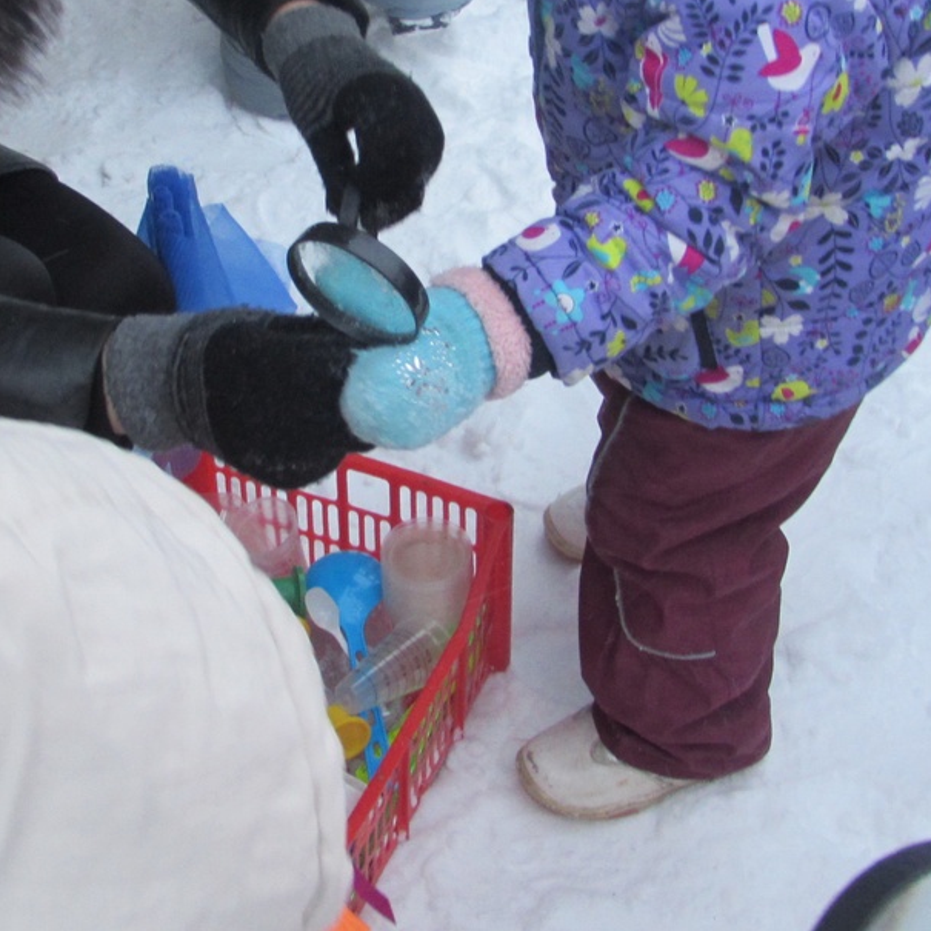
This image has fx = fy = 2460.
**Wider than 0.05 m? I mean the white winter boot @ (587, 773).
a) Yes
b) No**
a

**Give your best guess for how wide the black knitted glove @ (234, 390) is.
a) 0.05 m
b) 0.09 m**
b

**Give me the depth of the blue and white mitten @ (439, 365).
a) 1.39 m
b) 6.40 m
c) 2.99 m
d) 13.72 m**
a

